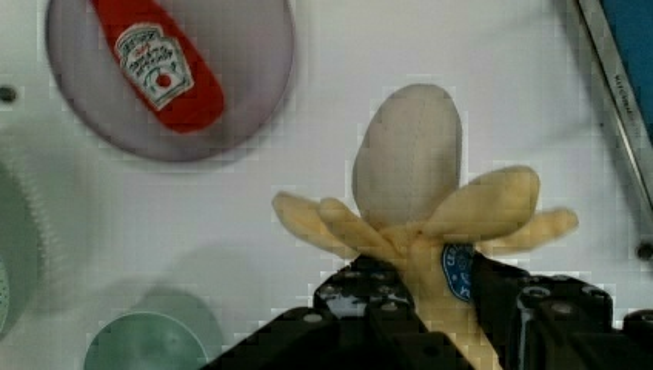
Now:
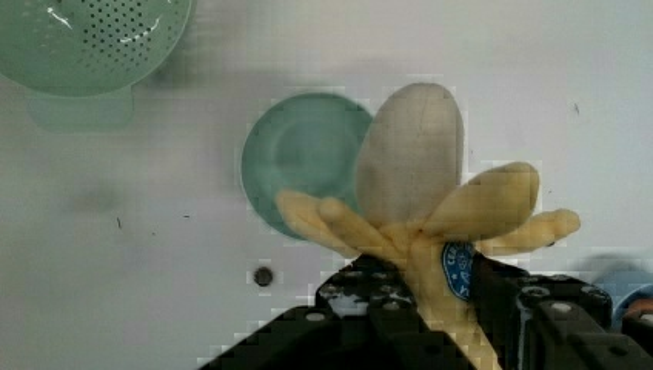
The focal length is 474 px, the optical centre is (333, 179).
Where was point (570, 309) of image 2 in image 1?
on the gripper
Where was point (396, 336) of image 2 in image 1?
on the gripper
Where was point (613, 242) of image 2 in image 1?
out of view
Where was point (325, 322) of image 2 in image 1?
on the gripper
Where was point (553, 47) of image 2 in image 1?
out of view
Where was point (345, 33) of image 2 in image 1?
out of view
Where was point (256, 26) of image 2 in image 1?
out of view
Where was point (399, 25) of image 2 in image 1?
out of view
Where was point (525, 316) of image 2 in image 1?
on the gripper
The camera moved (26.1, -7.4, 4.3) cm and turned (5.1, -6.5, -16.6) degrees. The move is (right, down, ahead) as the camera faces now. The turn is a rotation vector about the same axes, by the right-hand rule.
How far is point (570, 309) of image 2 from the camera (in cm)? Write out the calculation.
In image 1: it moves with the camera, so can't triangulate
Depth ~ 11.3 cm
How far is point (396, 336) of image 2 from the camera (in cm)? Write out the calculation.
In image 1: it moves with the camera, so can't triangulate
Depth ~ 9.1 cm
